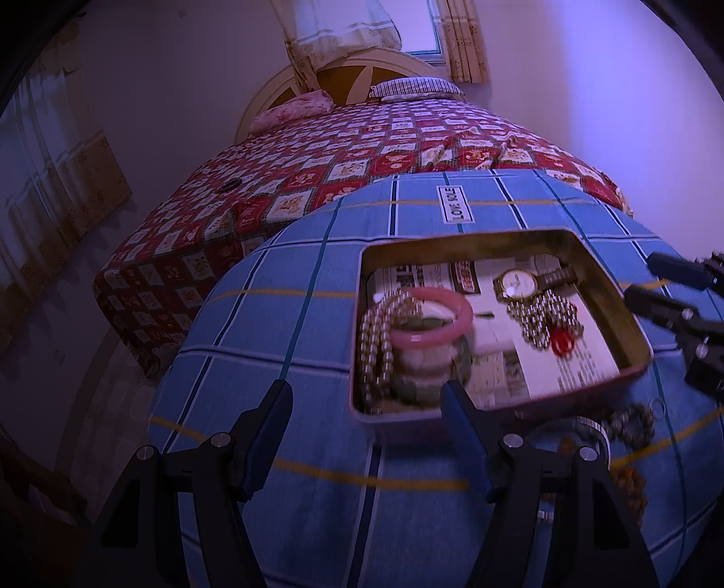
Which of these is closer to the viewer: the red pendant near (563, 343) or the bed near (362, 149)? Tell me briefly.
Closer: the red pendant

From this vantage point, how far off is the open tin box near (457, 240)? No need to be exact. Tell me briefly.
About 22 cm.

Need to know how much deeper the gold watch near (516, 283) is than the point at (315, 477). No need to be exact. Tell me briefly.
Approximately 6 cm.

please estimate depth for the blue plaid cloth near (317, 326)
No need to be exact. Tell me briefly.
The depth is 23 cm.

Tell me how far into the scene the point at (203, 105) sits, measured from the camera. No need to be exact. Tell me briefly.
Its depth is about 164 cm.

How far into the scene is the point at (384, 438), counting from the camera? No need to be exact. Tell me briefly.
About 14 cm.

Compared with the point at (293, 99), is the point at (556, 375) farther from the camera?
No

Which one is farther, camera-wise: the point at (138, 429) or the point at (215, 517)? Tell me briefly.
Looks like the point at (138, 429).

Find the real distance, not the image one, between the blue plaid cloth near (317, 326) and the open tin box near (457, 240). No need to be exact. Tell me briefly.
It comes to 14 cm.

